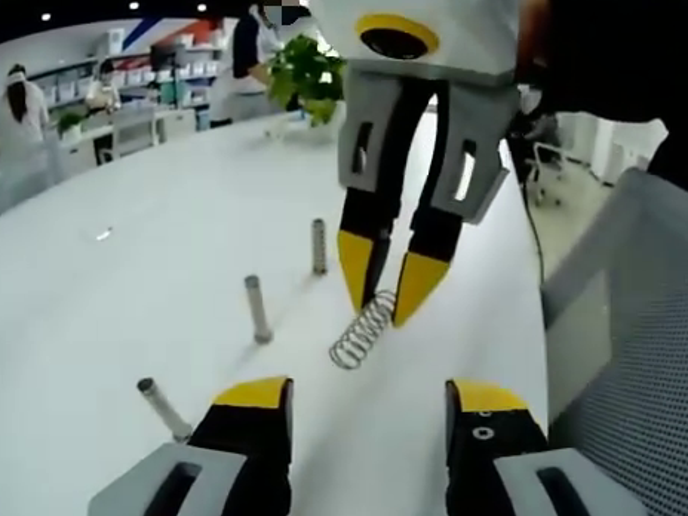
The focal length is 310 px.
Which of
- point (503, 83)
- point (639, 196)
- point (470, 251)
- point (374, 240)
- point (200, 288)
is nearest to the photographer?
point (503, 83)

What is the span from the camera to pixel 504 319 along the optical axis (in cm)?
25.8

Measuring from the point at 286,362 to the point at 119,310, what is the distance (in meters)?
0.189

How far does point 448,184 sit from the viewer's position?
0.129 m

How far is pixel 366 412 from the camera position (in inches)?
7.43

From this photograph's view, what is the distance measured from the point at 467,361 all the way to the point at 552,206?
3260 mm

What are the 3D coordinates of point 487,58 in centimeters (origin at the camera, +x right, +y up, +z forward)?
(4.7, 6.7, 8.2)

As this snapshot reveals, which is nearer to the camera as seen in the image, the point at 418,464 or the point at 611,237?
the point at 418,464

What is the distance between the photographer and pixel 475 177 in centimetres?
12.3

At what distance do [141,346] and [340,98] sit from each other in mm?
758

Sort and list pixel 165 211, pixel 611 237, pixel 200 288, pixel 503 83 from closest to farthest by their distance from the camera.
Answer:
pixel 503 83 < pixel 611 237 < pixel 200 288 < pixel 165 211

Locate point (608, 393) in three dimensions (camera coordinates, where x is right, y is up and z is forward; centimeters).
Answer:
(18.7, -10.6, 15.1)

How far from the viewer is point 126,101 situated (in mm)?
3050

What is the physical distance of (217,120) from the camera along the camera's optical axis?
139.8 centimetres

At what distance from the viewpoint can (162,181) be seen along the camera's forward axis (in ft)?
1.980

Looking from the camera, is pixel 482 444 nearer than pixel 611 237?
Yes

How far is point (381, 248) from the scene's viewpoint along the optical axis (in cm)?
15.8

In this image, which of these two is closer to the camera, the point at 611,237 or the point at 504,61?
the point at 504,61

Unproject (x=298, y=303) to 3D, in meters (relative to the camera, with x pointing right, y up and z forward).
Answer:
(-0.041, -0.041, 0.282)

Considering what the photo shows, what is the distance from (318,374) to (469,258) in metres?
0.227

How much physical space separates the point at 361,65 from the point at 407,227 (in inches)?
11.89

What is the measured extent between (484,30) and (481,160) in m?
0.061

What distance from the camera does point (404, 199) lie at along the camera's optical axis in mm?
497
